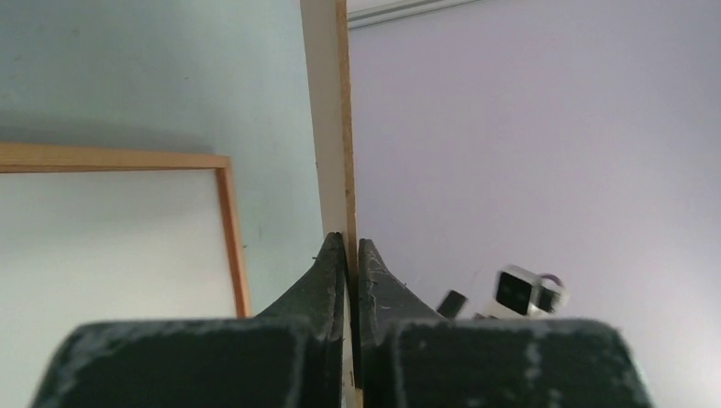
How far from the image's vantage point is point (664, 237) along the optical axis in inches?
29.66

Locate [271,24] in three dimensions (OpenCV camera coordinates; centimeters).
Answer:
(-15.1, -30.6, 66.5)

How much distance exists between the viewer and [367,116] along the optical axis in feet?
2.917

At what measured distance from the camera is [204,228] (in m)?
0.438

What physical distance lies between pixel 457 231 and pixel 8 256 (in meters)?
0.744

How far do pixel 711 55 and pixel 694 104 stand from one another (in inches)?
3.59

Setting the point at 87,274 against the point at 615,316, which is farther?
the point at 615,316

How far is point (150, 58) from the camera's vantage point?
1.268 feet

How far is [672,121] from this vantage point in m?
0.738

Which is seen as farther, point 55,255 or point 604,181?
point 604,181

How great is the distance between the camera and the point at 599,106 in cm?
76.9

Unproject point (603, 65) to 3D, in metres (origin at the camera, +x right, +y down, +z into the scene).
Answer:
(0.476, -0.272, 0.762)

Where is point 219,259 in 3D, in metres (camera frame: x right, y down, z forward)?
(-0.164, 0.065, 0.459)

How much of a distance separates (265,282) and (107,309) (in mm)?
258

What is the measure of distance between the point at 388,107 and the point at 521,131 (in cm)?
28.6

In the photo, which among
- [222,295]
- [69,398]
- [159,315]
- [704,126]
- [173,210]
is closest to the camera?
[69,398]

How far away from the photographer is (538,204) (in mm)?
809

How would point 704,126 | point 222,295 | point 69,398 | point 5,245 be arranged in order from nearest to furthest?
point 69,398, point 5,245, point 222,295, point 704,126

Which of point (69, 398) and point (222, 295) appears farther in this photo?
point (222, 295)

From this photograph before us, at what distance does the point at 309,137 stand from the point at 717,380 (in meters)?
0.913

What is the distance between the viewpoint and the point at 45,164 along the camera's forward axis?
0.266 m

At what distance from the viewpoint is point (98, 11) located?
33.3 cm

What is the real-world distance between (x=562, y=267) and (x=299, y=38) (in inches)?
27.86
